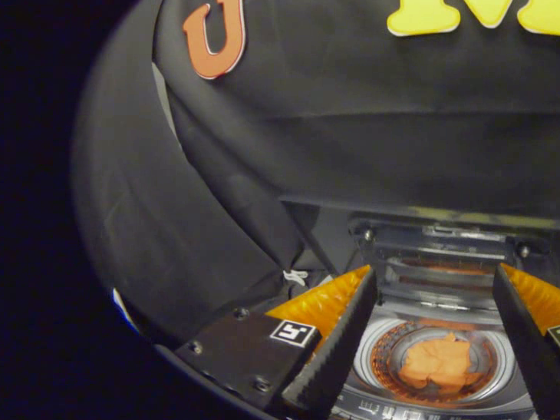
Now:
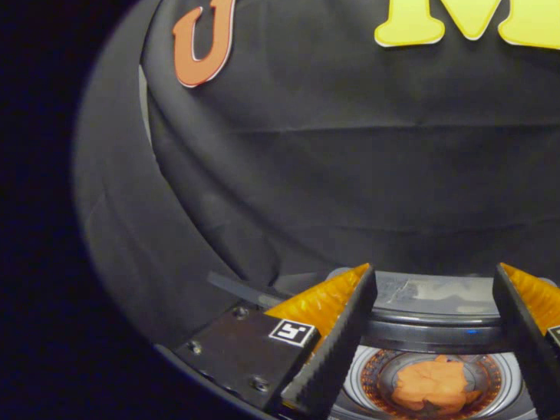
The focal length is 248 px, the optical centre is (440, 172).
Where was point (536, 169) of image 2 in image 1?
[557, 157]
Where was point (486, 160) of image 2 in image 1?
[507, 147]
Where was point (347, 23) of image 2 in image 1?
[358, 13]
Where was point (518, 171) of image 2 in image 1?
[539, 159]
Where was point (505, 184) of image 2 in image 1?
[525, 171]
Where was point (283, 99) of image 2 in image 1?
[302, 88]
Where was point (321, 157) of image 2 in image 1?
[344, 142]
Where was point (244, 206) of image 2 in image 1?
[270, 187]
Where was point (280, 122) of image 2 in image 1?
[301, 109]
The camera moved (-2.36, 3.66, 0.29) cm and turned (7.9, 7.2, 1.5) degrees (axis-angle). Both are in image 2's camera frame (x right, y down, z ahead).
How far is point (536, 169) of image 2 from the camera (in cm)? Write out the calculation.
Match in image 1: (557, 157)
Lens distortion: too large to triangulate
Depth ≈ 53.1 cm
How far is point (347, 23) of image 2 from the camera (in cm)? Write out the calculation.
Match in image 1: (358, 13)
Lens distortion: too large to triangulate
Depth ≈ 34.1 cm
